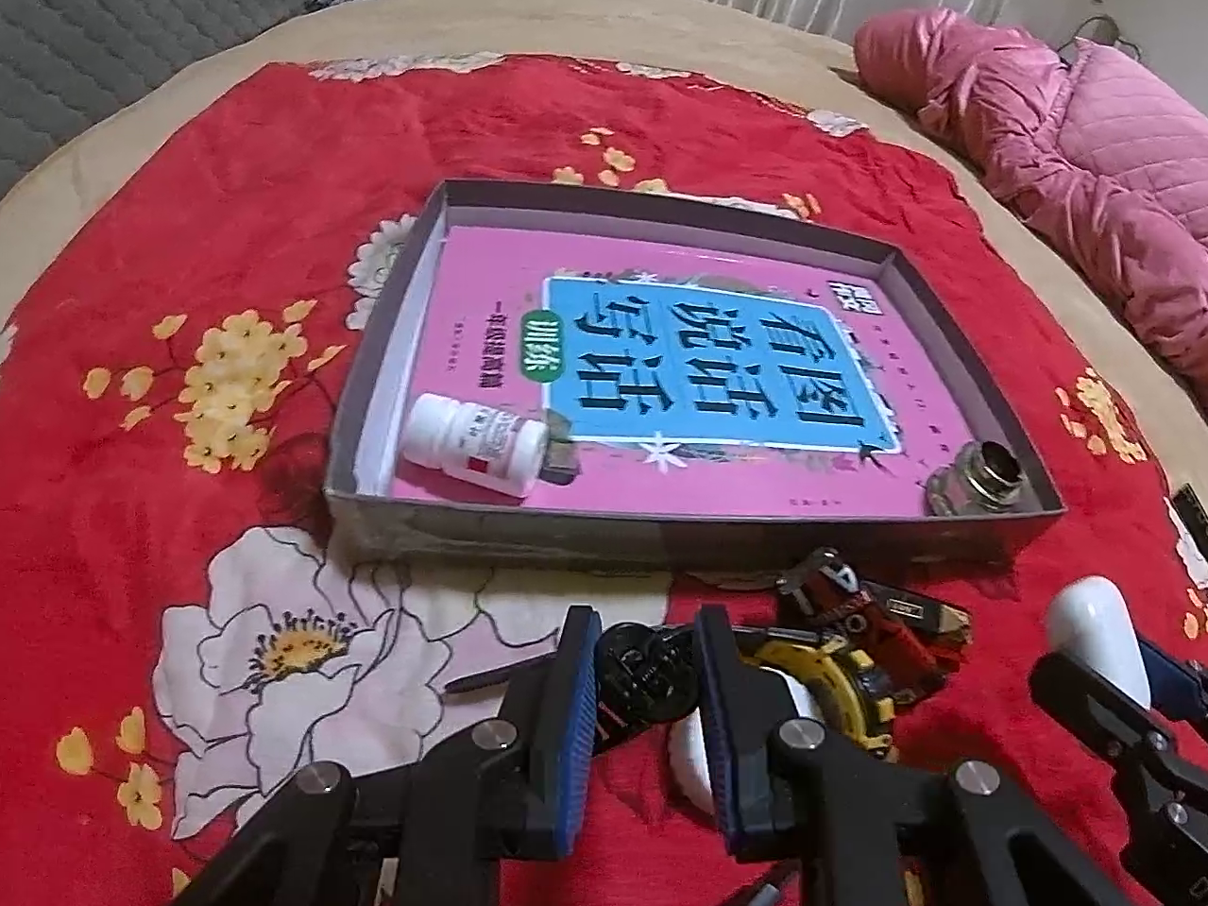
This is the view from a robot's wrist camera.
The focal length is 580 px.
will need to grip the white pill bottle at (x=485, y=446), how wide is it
2.6 centimeters
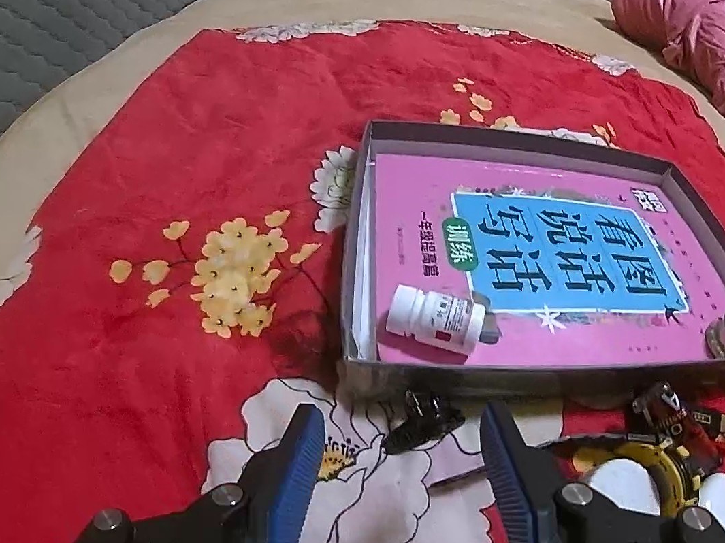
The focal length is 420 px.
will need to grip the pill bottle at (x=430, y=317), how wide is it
2.6 centimeters
